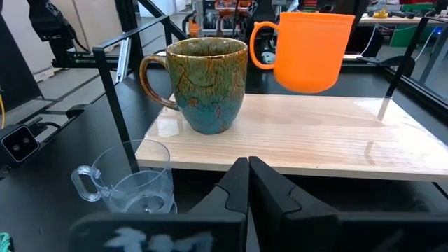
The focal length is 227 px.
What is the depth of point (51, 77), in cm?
294.4
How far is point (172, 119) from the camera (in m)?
0.355
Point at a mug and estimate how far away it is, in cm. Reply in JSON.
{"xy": [311, 50], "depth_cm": 27.0}
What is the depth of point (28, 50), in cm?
251.2
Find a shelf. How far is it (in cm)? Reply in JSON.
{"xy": [294, 133], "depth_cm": 32.2}
